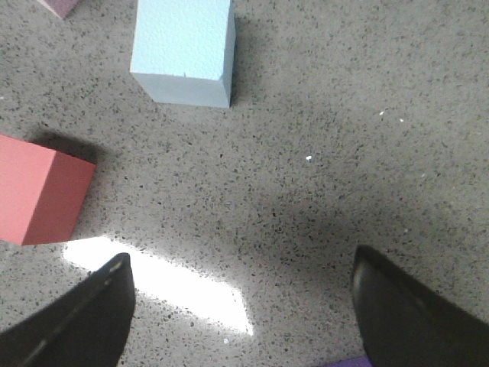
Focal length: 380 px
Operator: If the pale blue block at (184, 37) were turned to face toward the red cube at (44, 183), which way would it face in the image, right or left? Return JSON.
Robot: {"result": "left"}
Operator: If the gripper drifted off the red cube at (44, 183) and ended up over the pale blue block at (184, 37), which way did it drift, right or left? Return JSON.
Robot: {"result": "right"}
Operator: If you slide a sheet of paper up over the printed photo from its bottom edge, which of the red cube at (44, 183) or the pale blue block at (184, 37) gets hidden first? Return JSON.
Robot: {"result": "the red cube"}
